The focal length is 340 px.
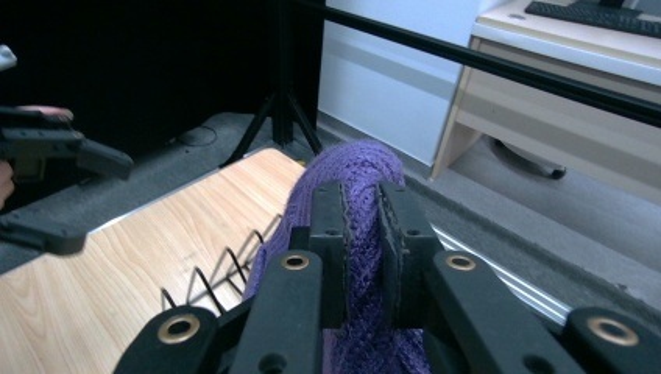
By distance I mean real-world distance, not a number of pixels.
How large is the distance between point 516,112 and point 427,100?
1.150 feet

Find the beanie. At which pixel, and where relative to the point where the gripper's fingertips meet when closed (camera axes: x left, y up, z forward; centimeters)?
(354, 194), offset (0.1, 0.4, -0.8)

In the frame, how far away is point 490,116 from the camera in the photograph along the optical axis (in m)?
1.328

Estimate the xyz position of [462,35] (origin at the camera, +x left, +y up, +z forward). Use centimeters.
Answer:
(-48.4, 55.5, 123.3)

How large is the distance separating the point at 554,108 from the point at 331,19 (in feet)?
2.798

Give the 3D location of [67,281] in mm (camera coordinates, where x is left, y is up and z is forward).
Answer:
(368, -133, 472)

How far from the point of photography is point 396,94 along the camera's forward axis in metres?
1.538

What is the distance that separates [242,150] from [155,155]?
1.538ft

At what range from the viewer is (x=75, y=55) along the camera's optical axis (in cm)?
116.1

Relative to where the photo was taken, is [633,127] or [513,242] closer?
[633,127]

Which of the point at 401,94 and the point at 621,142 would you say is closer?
the point at 621,142

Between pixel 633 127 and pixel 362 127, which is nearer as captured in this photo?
pixel 633 127

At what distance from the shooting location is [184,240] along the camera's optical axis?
0.537 meters

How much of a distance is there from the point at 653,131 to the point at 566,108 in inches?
9.45

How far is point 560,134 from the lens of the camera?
1.199m

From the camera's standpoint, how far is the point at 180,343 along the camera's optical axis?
0.052 metres

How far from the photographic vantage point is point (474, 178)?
1.656 m

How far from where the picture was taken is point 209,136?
73.54 inches
